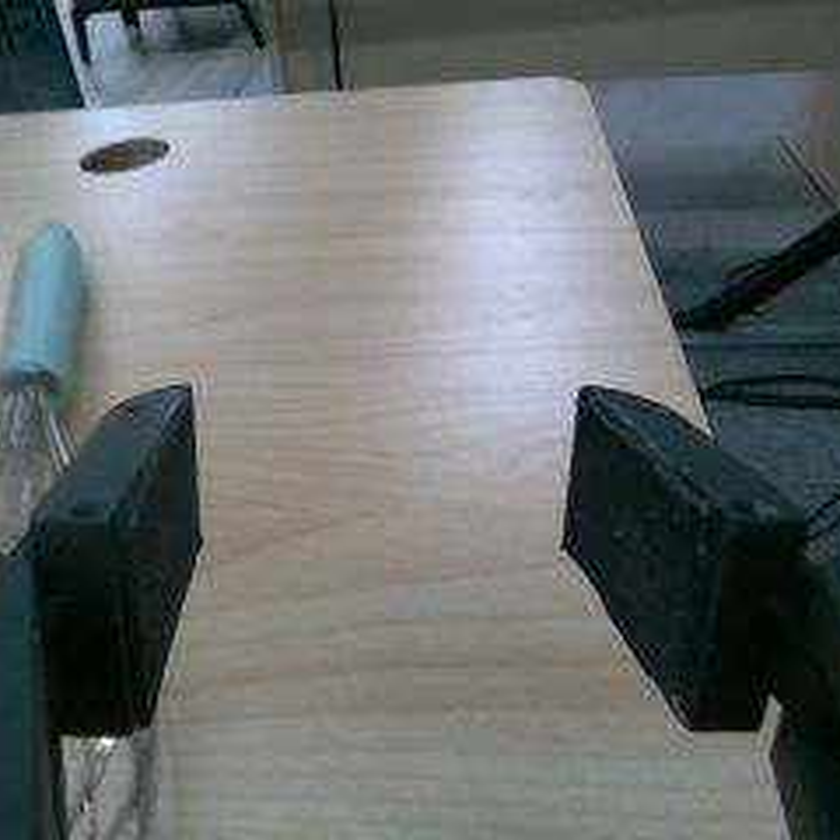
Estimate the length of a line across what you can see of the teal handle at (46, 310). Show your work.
True size ≈ 2.3 cm
Edge pixels: (8, 304), (80, 317)
Apparent size = √((80 − 8)² + (317 − 304)²) = 73 px
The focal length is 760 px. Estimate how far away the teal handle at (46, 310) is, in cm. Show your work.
Depth = focal length × true size / apparent size = 760 × 2.3 / 73 = 23.9 cm
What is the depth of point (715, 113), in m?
2.039
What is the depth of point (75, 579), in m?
0.072
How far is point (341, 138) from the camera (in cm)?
40.0
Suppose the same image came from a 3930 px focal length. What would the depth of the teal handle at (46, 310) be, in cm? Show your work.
Depth = focal length × true size / apparent size = 3930 × 2.3 / 73 = 123.8 cm
